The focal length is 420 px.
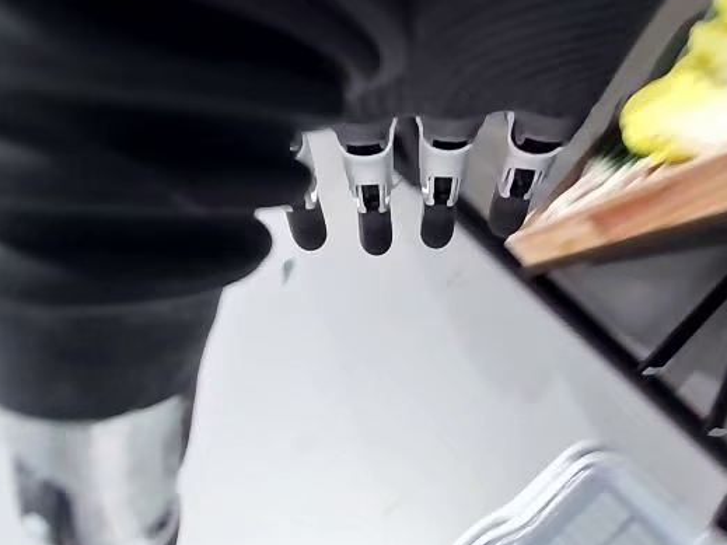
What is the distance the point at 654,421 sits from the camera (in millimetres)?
723

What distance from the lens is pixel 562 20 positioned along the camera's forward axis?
65 mm

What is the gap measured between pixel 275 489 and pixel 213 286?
0.60 m

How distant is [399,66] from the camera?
0.07 m

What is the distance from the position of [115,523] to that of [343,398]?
55.5cm

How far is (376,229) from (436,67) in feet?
0.36

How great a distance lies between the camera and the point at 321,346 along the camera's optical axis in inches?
26.10

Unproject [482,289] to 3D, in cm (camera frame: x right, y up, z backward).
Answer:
(21.5, -3.1, -75.9)

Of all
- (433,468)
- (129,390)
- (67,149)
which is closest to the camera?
(67,149)

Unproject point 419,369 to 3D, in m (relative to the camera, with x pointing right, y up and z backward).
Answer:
(0.092, -0.159, -0.680)

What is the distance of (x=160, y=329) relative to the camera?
0.07 metres

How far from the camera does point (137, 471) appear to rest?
3.74 inches

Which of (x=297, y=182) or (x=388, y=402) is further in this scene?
(x=388, y=402)

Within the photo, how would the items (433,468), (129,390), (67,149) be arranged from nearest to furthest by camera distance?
(67,149) → (129,390) → (433,468)

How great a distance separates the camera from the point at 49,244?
58mm

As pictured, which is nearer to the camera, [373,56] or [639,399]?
[373,56]

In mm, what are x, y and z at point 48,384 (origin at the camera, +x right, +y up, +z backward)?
(-52, -18, -68)

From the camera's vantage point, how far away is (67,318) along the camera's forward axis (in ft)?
0.20

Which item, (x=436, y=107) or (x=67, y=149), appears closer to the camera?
(x=67, y=149)

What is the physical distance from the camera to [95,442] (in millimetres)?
76

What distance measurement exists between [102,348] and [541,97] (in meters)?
0.09

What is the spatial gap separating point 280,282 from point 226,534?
369mm

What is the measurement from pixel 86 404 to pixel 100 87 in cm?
5.2
